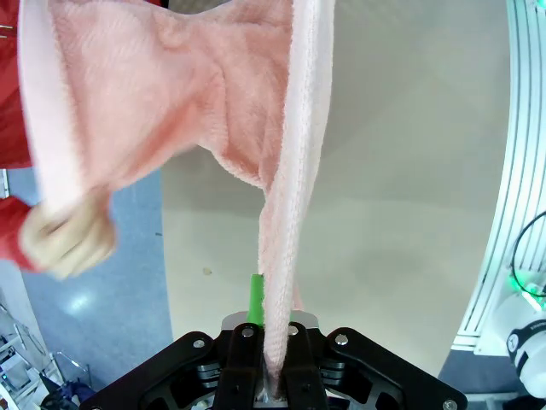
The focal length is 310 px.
Check whether the point at (369, 178) lies at a greater depth than the point at (74, 293). Yes or no? -> No.
What is the depth value of the point at (359, 284)? -> About 50.9 centimeters.
Not the pixel distance, the real one: how far is the point at (369, 178) from the point at (25, 350)? -> About 512.2 centimeters.
distance camera the point at (508, 325) -> About 51.0 centimeters.
Need depth of the point at (25, 350) from the camera. -> About 315.6 centimeters.
Please tell me the depth of the point at (421, 153) as seen from the camera. -> About 42.7 centimeters.
How far away from the viewer does the point at (472, 380) sit? -> About 150.1 centimeters.
